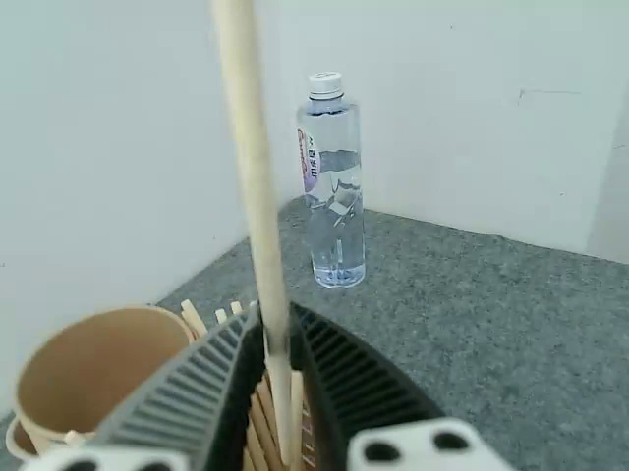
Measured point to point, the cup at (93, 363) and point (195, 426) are 17.2cm apart.
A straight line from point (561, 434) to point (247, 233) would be 44.4cm long.
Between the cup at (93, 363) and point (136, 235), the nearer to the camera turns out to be the cup at (93, 363).
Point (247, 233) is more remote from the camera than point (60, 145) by 24.0cm.
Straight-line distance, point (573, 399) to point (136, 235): 44.0cm.
